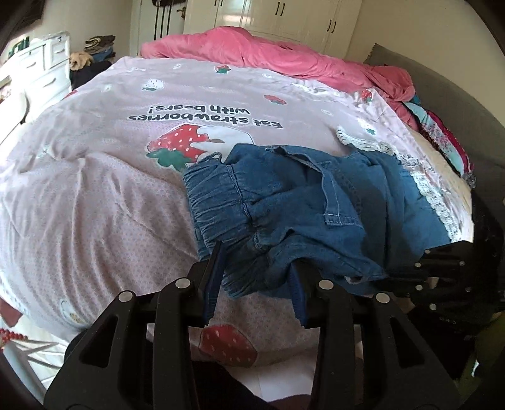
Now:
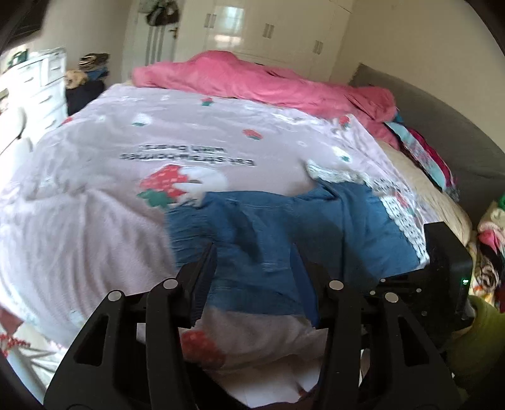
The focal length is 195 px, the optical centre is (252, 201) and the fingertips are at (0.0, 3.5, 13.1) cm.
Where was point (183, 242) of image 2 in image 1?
[207, 205]
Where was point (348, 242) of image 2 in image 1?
[392, 213]
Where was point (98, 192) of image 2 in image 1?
[101, 155]
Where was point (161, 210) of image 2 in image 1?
[176, 170]
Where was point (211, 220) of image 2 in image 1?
[241, 176]
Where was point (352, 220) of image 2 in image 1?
[390, 191]
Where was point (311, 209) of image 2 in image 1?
[354, 170]
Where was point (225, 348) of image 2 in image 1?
[260, 343]
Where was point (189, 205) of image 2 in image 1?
[213, 159]
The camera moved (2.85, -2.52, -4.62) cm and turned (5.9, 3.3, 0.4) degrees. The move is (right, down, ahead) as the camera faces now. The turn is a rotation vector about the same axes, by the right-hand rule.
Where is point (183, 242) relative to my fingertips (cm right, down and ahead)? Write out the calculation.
Match in image 1: (207, 205)
Lens distortion: too large to triangulate
Depth by eye ≈ 20.1 cm
Right of the camera ≈ -7.5 cm
Down from the camera ≈ 4.6 cm
From the fingertips = (right, down, depth) − fingertips = (-7.5, 4.6, 20.1) − (0.0, 3.5, 13.1) = (-7.5, 1.1, 7.0) cm
Would closing now pinch that exact spot? no
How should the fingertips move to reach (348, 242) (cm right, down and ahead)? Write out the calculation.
Match in image 1: (392, 213)
Lens distortion: too large to triangulate
Depth by eye ≈ 27.0 cm
Right of the camera ≈ 14.9 cm
Down from the camera ≈ 6.4 cm
From the fingertips = (right, down, depth) − fingertips = (14.9, 6.4, 27.0) − (0.0, 3.5, 13.1) = (14.9, 2.9, 13.9) cm
Would closing now pinch that exact spot? no
